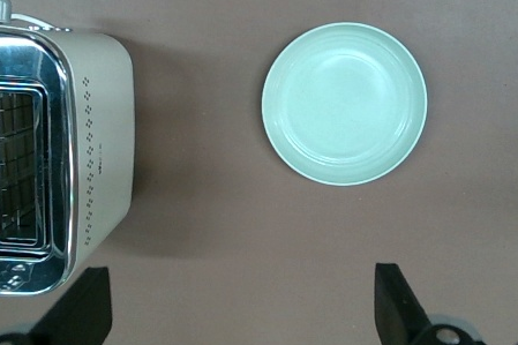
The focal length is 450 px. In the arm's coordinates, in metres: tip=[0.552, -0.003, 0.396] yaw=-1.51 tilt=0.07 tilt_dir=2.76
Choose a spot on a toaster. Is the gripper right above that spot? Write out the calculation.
Toaster: at (97, 148)
Spot straight below the gripper: (275, 108)
Error right in the picture: about -0.172 m
Error up in the picture: about -0.019 m
Picture right, in the arm's axes = (cos(yaw), sin(yaw)) = (cos(-1.51), sin(-1.51)) = (0.061, -0.998)
Picture up, in the arm's axes = (-sin(yaw), cos(yaw)) = (0.998, 0.061)
Move = error right * picture right + error up * picture up = -0.172 * (0.061, -0.998) + (-0.019) * (0.998, 0.061) = (-0.029, 0.170) m
Goal = tip + move = (0.552, -0.003) + (-0.029, 0.170) = (0.523, 0.167) m
Length of the move = sqrt((-0.029)^2 + 0.170^2) = 0.172 m
Lined up (within 0.02 m)? 0.172 >= 0.02, so no
